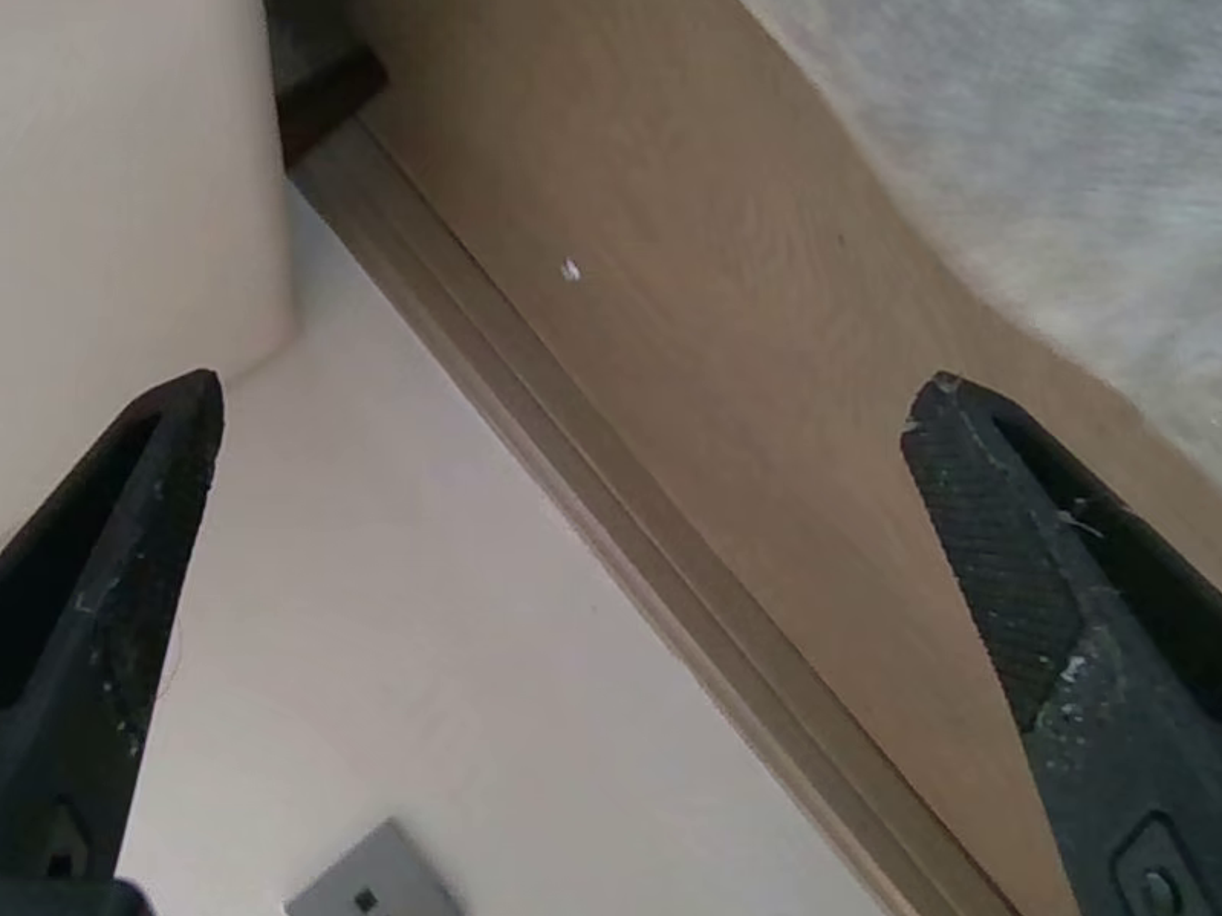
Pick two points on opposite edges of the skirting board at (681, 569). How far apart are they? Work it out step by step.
Actual size ~ 6.7 cm
Edges: (637, 605), (707, 548)
Apparent size = sqrt((707 - 637)**2 + (605 - 548)**2) = 90 px
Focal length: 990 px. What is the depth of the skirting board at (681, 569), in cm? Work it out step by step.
Depth = focal length * actual size / apparent size = 990 * 6.7 / 90 = 73.7 cm
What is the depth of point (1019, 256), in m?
0.367
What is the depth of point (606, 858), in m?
0.692
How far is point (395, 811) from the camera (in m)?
0.685
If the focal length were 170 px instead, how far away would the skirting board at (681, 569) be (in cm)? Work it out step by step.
Depth = focal length * actual size / apparent size = 170 * 6.7 / 90 = 12.7 cm
